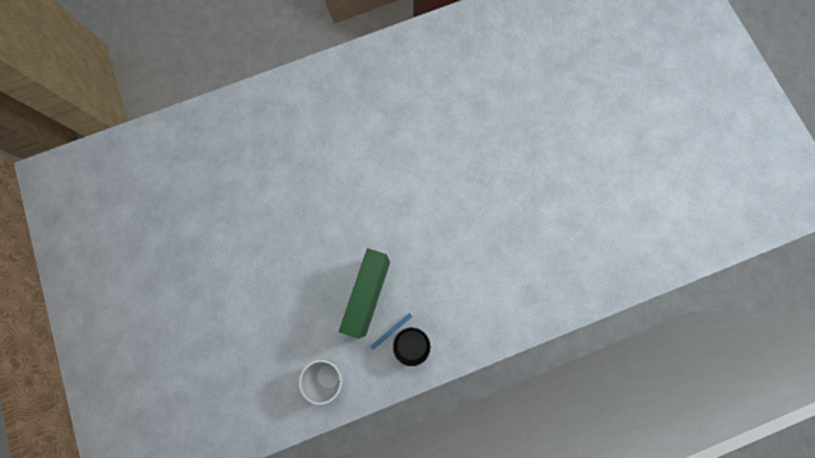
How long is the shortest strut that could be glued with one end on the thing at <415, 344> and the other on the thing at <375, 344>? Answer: 1.1 centimetres
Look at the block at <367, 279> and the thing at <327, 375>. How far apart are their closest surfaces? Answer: 6.9 centimetres
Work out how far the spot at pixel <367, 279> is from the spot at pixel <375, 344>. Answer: 19.2 centimetres
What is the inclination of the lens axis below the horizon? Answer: 79°
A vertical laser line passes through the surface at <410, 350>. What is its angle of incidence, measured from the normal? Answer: 1°
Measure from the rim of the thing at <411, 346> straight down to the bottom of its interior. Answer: 6.4 centimetres
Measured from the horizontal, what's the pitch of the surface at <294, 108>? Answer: 0°
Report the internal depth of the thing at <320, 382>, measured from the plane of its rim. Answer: 9.0 centimetres
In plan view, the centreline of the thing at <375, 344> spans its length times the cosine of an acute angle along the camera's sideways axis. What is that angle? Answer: 40°
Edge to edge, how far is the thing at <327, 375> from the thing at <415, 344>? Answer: 12.2 centimetres
